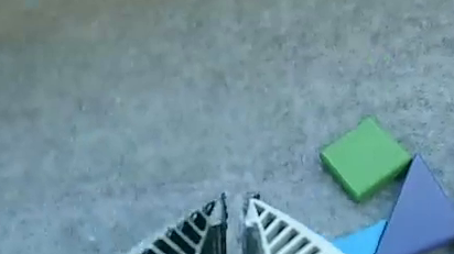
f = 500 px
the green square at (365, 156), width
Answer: Just about 36 mm.
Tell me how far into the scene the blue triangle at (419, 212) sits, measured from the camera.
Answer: Roughly 231 mm.
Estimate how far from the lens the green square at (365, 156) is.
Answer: Roughly 253 mm from the viewpoint.
